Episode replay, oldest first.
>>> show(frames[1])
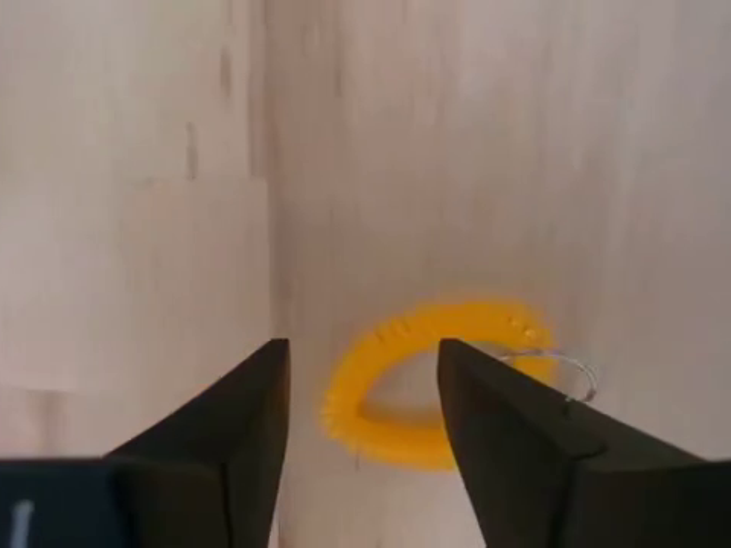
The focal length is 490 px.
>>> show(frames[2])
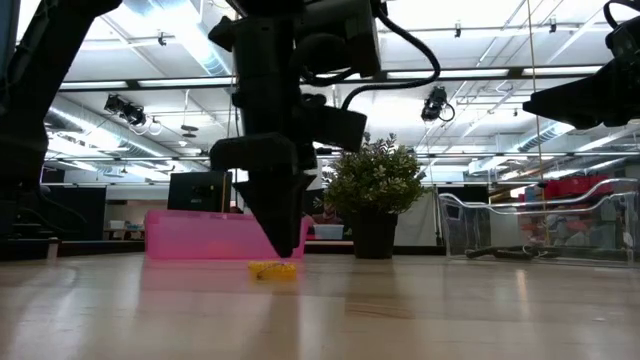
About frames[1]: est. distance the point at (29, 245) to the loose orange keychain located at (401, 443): 13.0 cm.
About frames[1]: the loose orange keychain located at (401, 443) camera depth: 14.8 cm.
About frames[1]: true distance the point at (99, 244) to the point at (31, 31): 6.1 cm.
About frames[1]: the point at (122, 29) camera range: 12.6 cm.
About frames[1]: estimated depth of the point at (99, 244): 14.2 cm.
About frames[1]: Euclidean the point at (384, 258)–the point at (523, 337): 4.3 cm.
